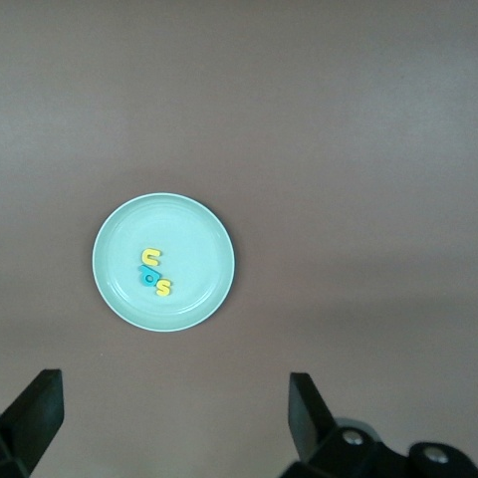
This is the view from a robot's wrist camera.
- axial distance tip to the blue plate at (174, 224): 39.1cm
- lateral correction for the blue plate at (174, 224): left
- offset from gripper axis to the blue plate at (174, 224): left 2.8cm and up 3.7cm
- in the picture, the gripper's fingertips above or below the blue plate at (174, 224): below
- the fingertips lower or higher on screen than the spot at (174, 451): higher
